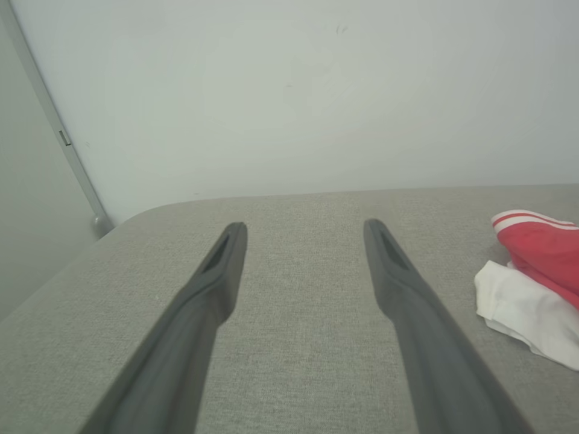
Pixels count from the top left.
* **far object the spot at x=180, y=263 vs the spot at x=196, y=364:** The spot at x=180, y=263
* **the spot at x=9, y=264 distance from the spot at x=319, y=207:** 64 cm
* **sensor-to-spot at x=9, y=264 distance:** 62 cm
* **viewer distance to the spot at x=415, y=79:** 54 cm
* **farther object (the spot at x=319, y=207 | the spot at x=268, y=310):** The spot at x=319, y=207
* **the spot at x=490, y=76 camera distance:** 51 cm
